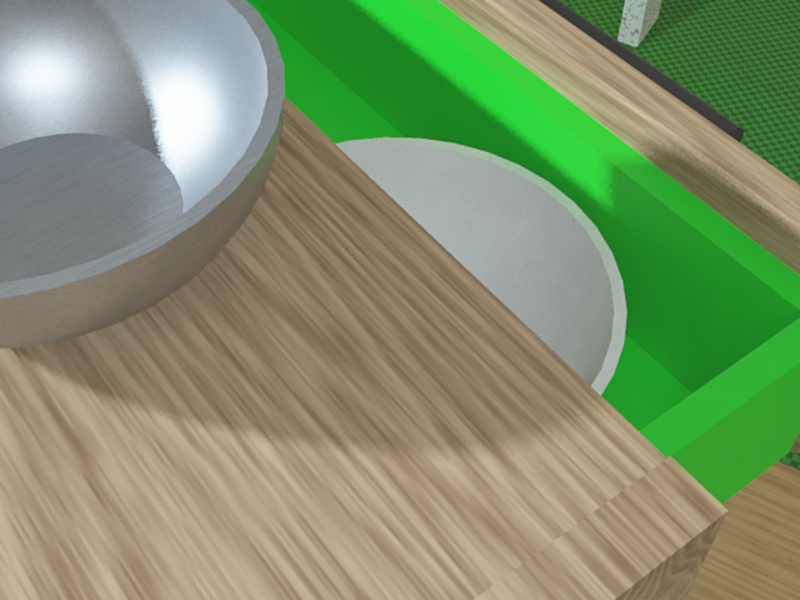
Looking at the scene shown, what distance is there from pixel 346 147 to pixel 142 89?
81 millimetres

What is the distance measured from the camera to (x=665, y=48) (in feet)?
6.579

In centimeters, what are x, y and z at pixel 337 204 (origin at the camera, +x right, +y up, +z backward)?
(-1.3, 1.9, -22.1)

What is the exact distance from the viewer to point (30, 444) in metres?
0.183

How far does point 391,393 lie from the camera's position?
190 mm

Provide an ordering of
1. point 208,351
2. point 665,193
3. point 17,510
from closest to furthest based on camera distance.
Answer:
point 17,510 → point 208,351 → point 665,193

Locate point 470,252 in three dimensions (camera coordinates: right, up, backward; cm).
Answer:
(2.0, 1.3, -30.2)

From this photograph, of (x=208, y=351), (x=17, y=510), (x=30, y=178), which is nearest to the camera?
(x=17, y=510)

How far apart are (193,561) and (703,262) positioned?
14.5 cm

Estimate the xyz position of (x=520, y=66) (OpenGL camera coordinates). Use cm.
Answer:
(3.3, 6.3, -29.2)

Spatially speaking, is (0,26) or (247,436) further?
(0,26)

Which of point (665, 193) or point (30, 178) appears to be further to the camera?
point (665, 193)

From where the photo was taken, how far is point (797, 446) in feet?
0.896

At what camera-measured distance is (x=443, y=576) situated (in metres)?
0.168

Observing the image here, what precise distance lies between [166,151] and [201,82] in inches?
0.63

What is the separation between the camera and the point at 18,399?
0.621 ft

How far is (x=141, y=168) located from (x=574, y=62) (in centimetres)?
11.6

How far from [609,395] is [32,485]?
15.8cm

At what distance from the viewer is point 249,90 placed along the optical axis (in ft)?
0.681

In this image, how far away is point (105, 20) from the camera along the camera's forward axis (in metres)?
0.225

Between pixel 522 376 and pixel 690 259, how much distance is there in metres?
0.086

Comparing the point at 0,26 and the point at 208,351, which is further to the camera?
the point at 0,26

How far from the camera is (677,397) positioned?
0.934 ft
